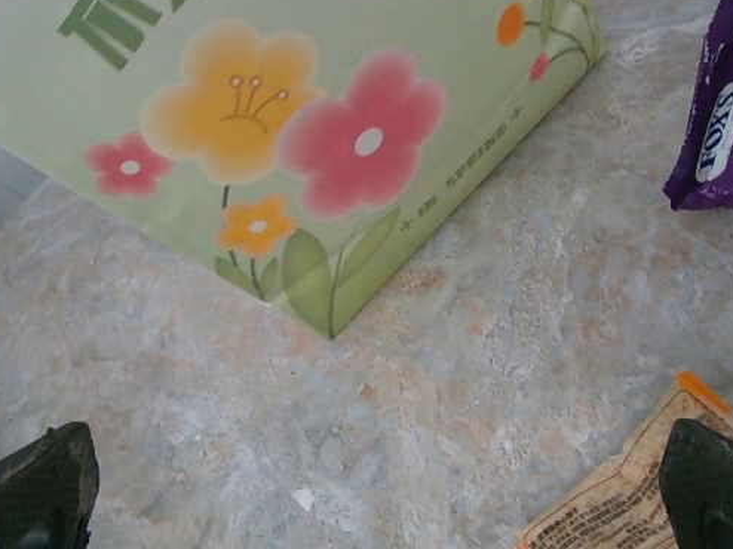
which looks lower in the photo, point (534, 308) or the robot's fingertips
The robot's fingertips
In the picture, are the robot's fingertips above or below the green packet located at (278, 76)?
Below
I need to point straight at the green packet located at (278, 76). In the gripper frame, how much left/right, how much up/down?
Left by 0.034m, up by 0.037m
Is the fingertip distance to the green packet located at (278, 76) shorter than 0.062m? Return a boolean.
False
